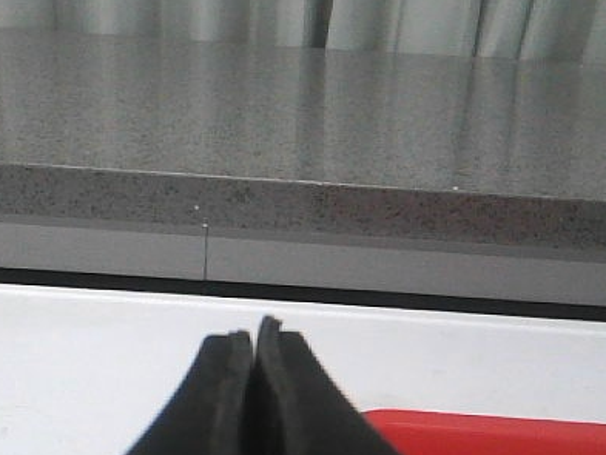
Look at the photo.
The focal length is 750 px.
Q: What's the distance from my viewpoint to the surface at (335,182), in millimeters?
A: 542
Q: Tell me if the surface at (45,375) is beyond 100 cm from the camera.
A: No
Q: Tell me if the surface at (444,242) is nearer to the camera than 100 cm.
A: Yes
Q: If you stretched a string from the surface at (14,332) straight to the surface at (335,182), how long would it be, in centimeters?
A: 24.5
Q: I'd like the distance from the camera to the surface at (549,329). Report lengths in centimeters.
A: 57.1
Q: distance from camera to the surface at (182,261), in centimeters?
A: 57.1
